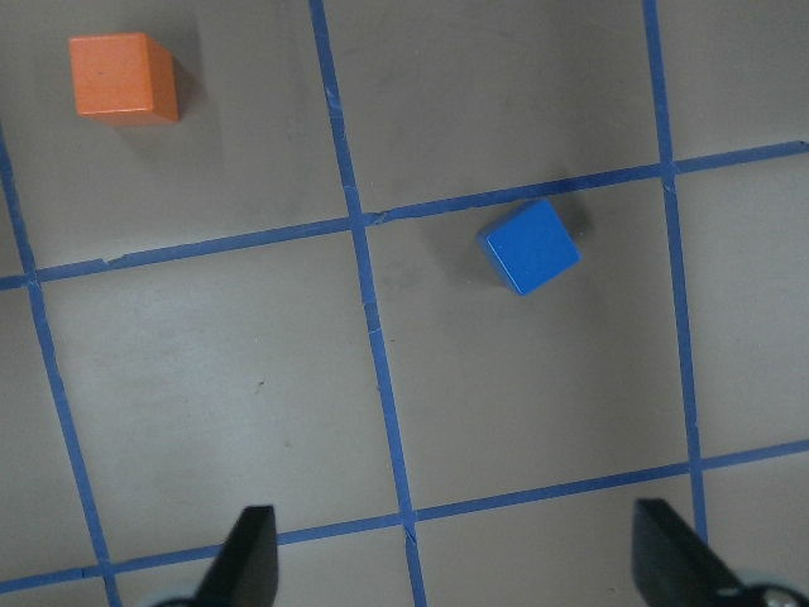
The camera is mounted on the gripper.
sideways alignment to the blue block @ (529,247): 0.070 metres right.
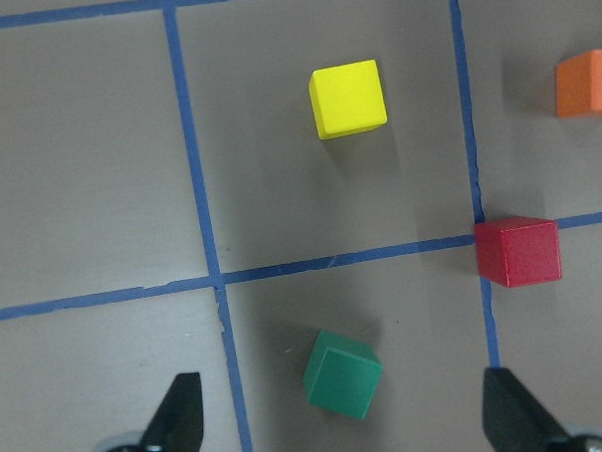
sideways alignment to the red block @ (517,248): 0.159 metres right.
